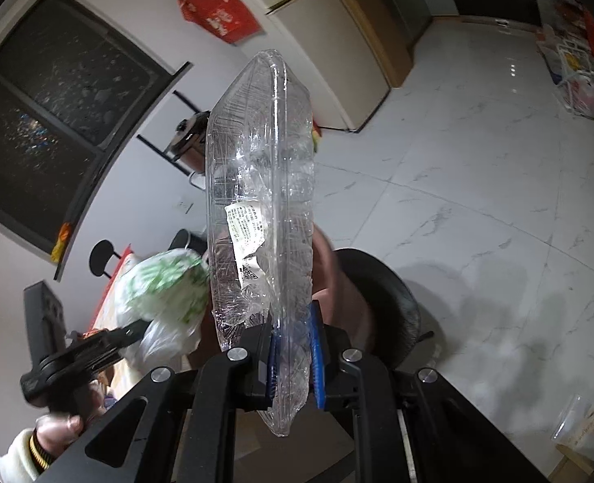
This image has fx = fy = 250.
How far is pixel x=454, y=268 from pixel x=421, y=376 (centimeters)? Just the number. 88.1
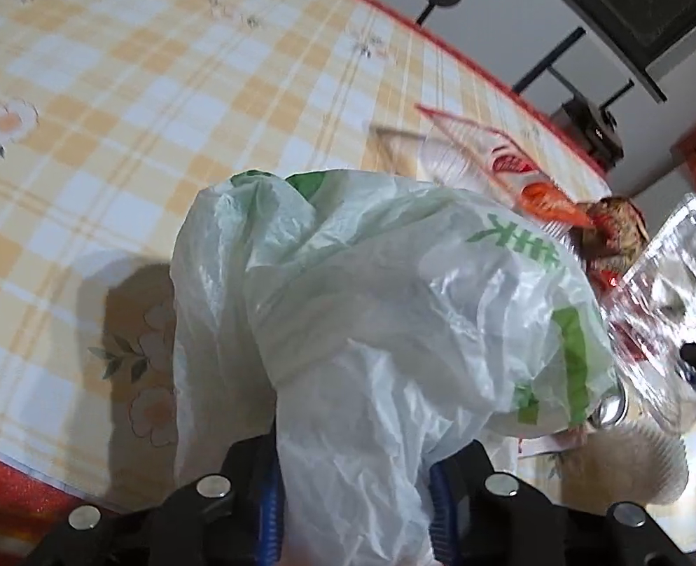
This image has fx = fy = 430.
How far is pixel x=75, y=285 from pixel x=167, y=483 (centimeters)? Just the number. 10.5
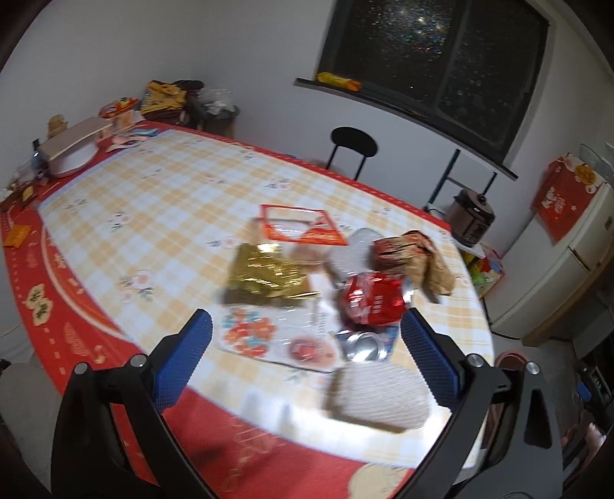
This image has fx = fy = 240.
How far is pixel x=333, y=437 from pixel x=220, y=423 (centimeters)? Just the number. 13.2
